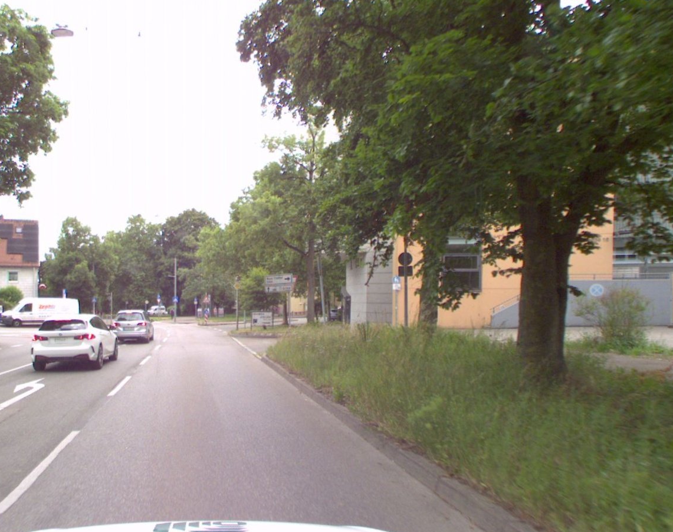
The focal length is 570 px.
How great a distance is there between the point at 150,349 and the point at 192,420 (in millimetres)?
14863

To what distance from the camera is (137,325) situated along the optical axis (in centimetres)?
2456

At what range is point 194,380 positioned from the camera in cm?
1205

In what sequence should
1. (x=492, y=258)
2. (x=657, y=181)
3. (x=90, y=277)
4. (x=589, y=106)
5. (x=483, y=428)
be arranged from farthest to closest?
(x=90, y=277) → (x=492, y=258) → (x=657, y=181) → (x=483, y=428) → (x=589, y=106)

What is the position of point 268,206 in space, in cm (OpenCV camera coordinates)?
(-339, -273, 2689)

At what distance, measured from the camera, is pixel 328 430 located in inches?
289

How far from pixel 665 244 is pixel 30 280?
6219cm

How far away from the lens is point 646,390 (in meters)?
8.23

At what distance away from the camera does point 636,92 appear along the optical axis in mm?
3711

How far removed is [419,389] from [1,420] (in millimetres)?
5699

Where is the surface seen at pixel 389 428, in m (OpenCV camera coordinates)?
(0.49, 1.73, 6.37)

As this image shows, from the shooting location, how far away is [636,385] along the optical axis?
8.44 meters

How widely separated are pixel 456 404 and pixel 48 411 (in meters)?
6.15

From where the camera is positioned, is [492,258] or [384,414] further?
[492,258]

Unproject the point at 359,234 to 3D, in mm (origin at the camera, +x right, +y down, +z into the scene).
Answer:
(239, -468, 9352)

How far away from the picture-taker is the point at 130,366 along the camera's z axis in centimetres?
1476

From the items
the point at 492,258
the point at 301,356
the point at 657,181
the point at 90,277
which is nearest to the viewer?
the point at 657,181

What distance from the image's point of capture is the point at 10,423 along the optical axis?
697 centimetres

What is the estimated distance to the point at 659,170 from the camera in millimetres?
9288

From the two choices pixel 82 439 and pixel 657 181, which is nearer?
pixel 82 439

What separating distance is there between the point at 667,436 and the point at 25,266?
2508 inches

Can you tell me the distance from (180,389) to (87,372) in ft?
13.4

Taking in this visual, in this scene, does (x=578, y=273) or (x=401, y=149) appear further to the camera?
(x=578, y=273)
